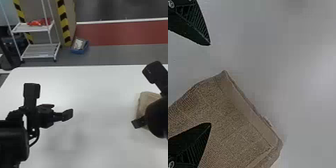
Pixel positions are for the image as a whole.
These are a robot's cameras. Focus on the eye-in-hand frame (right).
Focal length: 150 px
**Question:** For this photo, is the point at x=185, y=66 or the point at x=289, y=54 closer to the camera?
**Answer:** the point at x=185, y=66

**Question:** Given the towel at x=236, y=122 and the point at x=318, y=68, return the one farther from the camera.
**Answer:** the point at x=318, y=68

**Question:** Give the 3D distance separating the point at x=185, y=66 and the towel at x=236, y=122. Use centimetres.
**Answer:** 11.9 cm

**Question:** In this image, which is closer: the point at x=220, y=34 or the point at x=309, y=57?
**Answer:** the point at x=220, y=34

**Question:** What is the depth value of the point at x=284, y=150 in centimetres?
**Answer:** 29.5 cm

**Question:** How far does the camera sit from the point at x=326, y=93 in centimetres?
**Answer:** 32.4 cm

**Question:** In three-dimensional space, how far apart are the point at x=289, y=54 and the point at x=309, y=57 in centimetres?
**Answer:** 5.0 cm

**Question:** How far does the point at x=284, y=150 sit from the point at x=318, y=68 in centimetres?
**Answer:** 18.8 cm

